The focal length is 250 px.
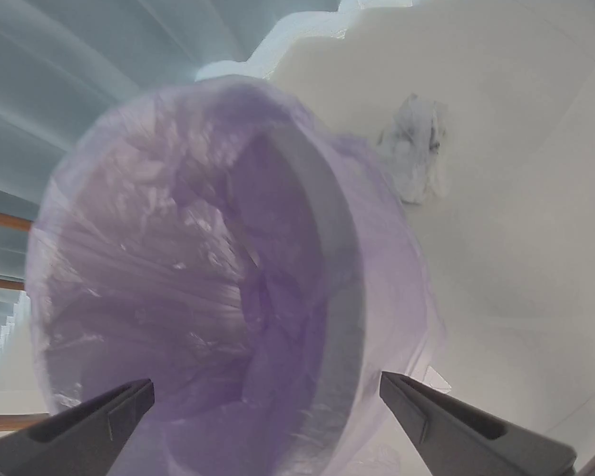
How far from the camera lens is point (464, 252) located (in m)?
0.257

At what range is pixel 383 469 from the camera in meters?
0.206

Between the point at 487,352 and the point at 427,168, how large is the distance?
0.682 ft

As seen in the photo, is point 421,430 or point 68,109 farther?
point 68,109

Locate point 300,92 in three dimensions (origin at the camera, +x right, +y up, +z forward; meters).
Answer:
(0.009, 0.250, 0.394)

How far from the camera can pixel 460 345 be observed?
0.747 feet

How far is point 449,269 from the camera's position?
10.18 inches

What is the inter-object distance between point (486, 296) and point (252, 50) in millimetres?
561

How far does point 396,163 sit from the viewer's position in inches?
11.18

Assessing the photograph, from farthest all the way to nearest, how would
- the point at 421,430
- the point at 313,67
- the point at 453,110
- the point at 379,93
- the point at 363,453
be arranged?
1. the point at 313,67
2. the point at 379,93
3. the point at 453,110
4. the point at 363,453
5. the point at 421,430

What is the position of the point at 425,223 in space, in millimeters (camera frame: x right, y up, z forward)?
(154, 20, 282)

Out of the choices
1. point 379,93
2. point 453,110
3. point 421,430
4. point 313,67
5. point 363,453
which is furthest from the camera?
point 313,67

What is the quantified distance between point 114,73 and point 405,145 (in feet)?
1.584

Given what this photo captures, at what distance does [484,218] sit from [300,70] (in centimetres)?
38.3

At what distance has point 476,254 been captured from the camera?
0.821 ft

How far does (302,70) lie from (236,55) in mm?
145

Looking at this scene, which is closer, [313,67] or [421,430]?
[421,430]

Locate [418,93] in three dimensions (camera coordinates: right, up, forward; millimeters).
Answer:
(182, 215, 324)

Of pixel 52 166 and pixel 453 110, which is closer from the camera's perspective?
pixel 453 110

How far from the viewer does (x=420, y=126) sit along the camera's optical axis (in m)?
0.243

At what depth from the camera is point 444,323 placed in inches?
9.56

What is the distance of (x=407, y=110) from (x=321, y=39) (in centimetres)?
30.6

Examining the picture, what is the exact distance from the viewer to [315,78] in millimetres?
392
